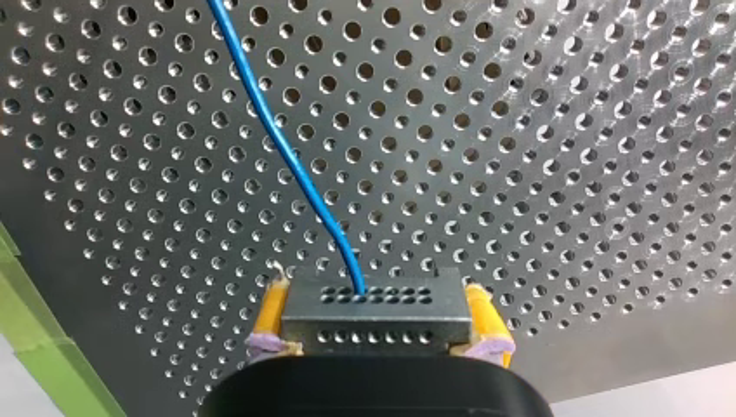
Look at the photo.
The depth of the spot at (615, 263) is 316 mm.
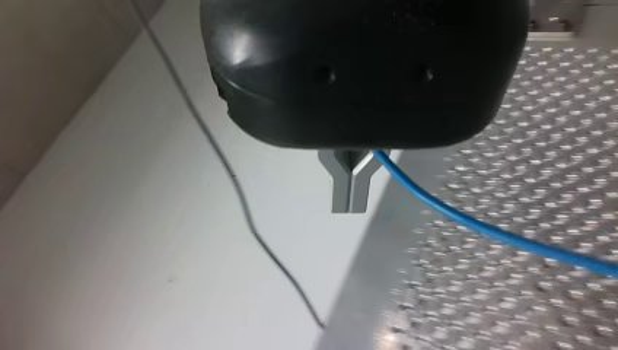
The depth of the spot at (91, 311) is 1478 mm.
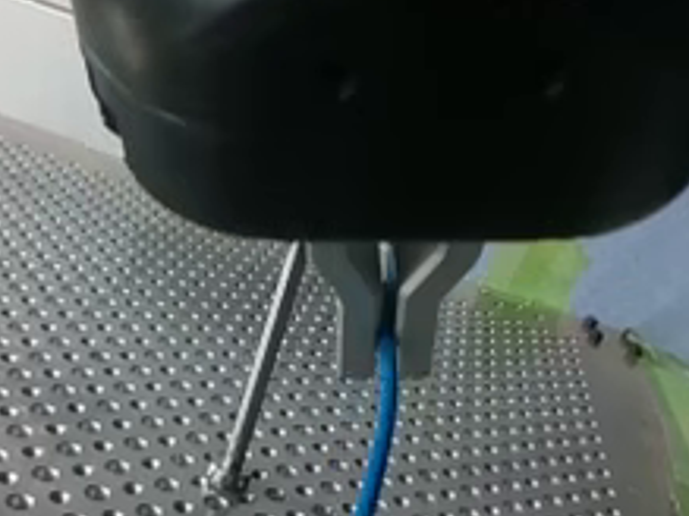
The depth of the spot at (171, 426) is 398 mm.
